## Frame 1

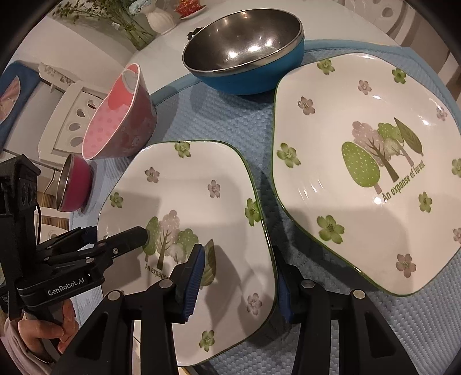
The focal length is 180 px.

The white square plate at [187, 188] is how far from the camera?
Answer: 0.138m
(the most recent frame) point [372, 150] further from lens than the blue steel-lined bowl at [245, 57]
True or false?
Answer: false
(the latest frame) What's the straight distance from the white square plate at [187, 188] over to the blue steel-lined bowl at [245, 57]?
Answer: 0.147m
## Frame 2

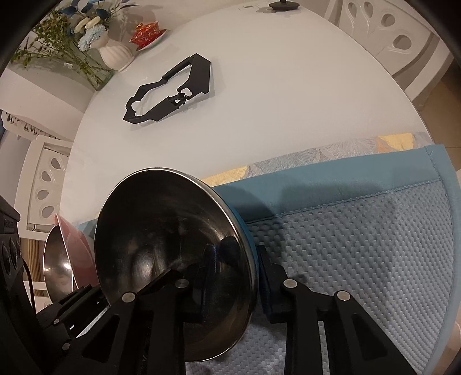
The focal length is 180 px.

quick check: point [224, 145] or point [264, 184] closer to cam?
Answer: point [264, 184]
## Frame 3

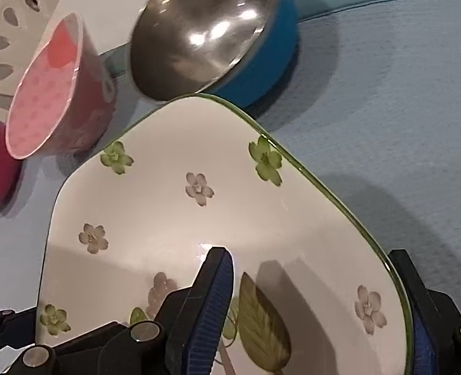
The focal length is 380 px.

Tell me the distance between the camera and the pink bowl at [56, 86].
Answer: 0.352m
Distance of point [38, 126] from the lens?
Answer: 0.343m
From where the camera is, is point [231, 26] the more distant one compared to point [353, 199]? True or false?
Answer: true
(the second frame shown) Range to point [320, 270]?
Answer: 0.100m
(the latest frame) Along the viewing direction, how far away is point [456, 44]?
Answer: 0.164m
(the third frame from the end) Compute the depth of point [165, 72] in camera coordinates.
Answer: 0.247m
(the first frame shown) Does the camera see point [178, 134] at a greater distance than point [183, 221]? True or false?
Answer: true
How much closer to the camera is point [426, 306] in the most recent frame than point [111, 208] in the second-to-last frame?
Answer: 0.025m
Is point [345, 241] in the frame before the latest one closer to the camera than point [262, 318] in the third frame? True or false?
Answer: true
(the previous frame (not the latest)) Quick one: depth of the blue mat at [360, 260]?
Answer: 0.090m
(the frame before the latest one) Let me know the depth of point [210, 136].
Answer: 0.166m
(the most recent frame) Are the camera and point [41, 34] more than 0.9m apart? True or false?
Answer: false
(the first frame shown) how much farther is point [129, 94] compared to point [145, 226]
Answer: 0.037m
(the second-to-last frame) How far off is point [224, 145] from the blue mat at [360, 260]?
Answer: 0.147m
